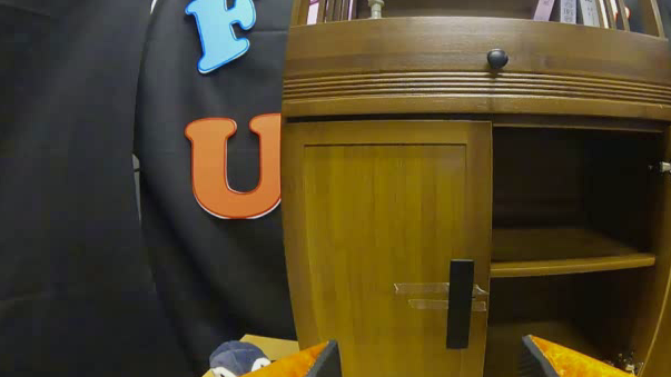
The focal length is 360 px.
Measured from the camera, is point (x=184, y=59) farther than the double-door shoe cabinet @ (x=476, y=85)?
yes
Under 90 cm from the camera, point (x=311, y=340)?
yes
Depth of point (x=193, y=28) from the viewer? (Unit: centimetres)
93.2 cm, roughly.
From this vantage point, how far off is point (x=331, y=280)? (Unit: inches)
I'd say 18.7 in.
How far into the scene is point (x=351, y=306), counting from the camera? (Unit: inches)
Somewhere near 18.6 in.
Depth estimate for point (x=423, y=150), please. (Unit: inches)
16.8 in.
